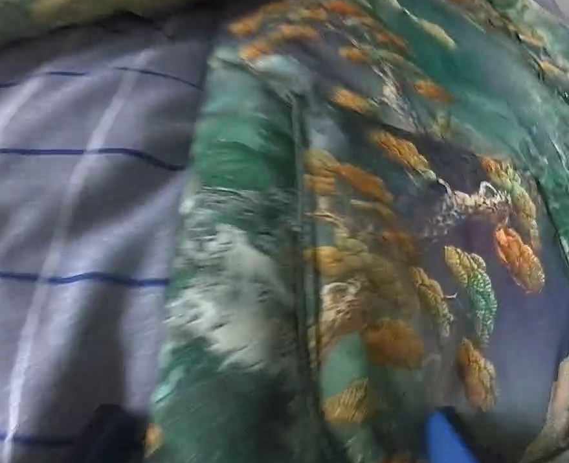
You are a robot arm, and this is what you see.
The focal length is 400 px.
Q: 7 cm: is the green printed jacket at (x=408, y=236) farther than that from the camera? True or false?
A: true
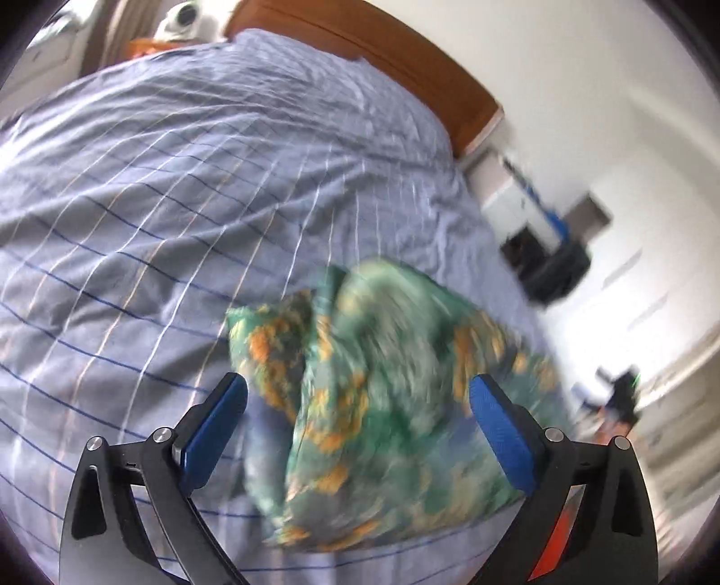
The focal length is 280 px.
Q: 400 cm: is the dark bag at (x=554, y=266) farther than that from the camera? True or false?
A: false
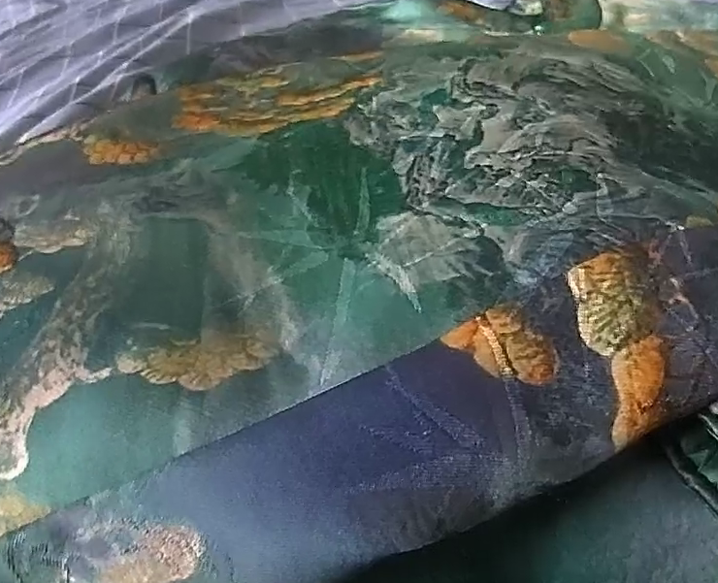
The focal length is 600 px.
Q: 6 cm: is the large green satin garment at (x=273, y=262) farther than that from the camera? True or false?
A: true
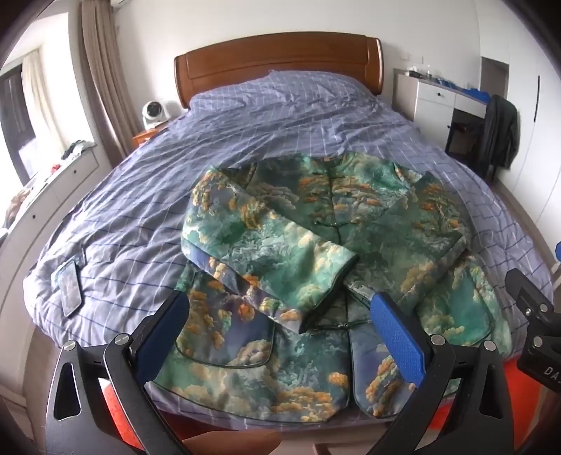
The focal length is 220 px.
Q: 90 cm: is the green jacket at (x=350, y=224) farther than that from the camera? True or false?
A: false
